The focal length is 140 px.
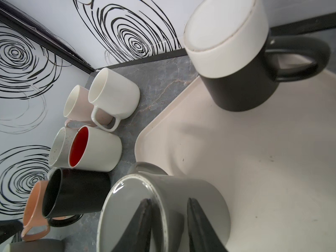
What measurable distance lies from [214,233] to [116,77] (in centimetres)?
30.9

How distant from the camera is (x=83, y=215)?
350mm

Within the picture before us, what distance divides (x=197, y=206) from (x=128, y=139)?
0.887 ft

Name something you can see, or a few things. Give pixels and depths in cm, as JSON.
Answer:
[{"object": "grey mug", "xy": [169, 209], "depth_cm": 8.9}]

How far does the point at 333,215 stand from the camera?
0.378ft

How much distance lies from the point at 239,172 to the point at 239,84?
0.312 feet

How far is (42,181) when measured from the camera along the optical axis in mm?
337

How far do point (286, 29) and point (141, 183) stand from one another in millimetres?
273

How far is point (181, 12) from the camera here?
0.265 m

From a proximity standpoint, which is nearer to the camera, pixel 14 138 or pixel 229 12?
pixel 229 12

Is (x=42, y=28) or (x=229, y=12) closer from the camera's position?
(x=229, y=12)

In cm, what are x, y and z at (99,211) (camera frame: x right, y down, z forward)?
(-15.1, 17.5, 31.0)

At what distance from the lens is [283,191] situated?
0.138m

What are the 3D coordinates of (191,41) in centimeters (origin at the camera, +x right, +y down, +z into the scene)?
(2.3, -7.6, 13.5)

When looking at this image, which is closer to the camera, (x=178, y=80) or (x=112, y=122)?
(x=178, y=80)

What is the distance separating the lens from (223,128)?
0.635 feet

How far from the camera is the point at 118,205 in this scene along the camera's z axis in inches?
4.70

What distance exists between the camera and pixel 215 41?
4.58 inches
